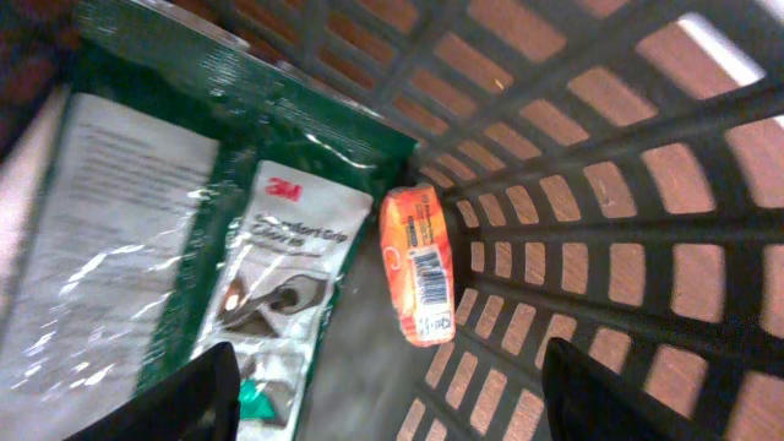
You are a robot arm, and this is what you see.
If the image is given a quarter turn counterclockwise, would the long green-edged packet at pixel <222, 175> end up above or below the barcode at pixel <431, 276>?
below

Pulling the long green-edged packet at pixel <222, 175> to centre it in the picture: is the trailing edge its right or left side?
left

